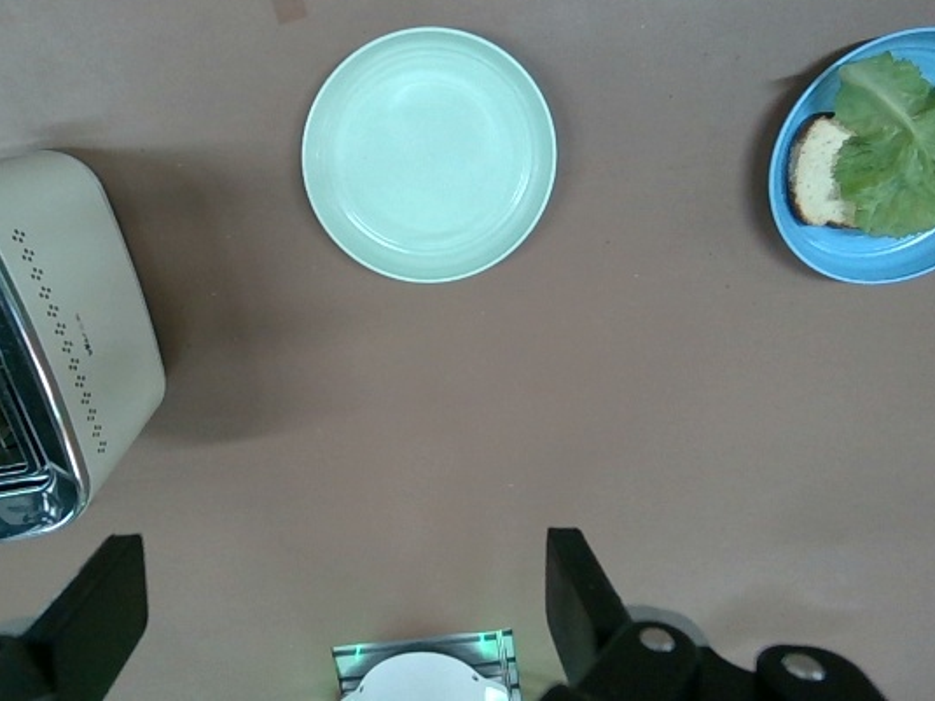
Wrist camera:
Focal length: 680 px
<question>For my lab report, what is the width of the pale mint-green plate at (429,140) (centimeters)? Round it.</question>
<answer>about 20 cm</answer>
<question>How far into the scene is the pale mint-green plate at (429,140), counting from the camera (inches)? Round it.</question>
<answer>about 21 in</answer>
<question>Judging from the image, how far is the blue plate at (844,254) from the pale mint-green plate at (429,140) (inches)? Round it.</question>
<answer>about 14 in</answer>
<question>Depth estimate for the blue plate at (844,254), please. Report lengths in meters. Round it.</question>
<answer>about 0.56 m</answer>
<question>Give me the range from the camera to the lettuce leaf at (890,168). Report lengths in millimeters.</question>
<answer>about 508 mm</answer>
